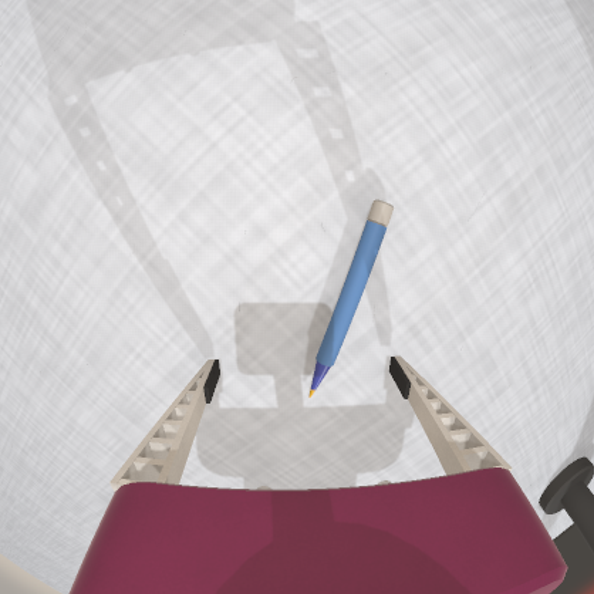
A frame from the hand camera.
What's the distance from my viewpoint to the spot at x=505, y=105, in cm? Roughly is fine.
14 cm
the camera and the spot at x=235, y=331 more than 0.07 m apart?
yes
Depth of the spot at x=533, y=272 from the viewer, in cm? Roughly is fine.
18 cm
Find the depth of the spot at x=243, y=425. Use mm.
194 mm
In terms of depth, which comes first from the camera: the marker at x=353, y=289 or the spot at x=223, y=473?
the marker at x=353, y=289
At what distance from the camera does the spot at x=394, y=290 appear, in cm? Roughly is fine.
17 cm
